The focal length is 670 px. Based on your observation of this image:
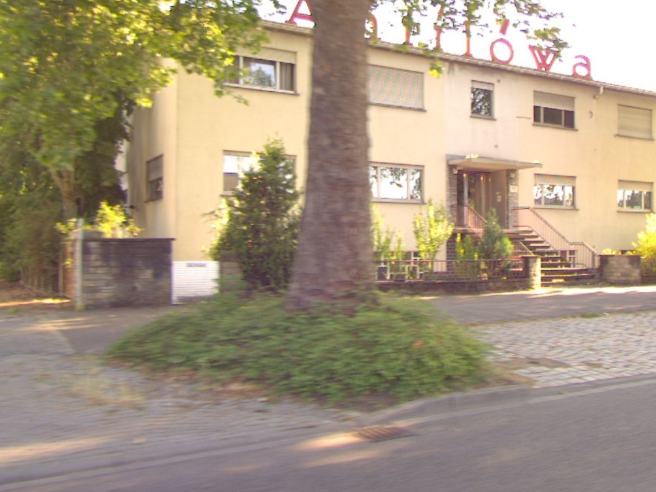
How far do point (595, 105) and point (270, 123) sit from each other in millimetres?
15153

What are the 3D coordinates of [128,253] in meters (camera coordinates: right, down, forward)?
(-4.17, 0.14, 14.30)

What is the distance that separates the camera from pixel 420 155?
23.9m

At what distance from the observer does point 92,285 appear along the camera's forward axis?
13976 millimetres

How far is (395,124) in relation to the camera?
23.3 m

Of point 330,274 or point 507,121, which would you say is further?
point 507,121

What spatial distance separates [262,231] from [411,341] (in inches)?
363

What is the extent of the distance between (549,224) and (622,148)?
5643mm

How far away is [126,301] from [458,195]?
16577 mm

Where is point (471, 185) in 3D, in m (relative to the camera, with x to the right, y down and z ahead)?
(5.95, -2.41, 27.34)

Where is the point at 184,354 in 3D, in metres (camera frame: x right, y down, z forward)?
(-1.68, 1.22, 7.97)

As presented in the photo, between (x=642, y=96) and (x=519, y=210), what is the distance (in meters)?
9.22

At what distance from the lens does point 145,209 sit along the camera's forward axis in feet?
74.7

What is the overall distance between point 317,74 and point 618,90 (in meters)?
25.2

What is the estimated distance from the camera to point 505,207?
2573 centimetres

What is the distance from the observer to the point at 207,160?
795 inches

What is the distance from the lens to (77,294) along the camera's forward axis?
46.3 ft

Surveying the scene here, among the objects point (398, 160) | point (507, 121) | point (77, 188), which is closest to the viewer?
point (77, 188)

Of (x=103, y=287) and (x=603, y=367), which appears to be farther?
(x=103, y=287)

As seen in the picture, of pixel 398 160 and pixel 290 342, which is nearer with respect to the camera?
pixel 290 342

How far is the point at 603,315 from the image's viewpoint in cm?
1360

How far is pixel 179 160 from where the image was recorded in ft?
65.0

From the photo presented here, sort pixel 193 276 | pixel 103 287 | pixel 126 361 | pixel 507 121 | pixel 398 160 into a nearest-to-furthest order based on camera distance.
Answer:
pixel 126 361
pixel 103 287
pixel 193 276
pixel 398 160
pixel 507 121
